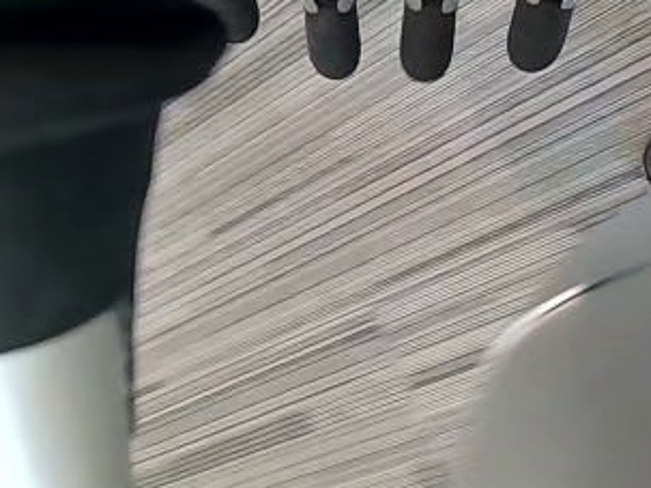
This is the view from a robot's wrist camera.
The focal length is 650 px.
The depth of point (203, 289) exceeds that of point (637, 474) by 641 mm.
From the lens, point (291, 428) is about 756 mm away.
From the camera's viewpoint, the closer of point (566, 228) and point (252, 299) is point (566, 228).
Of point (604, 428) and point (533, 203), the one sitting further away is point (533, 203).
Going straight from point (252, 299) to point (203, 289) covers 70 mm.
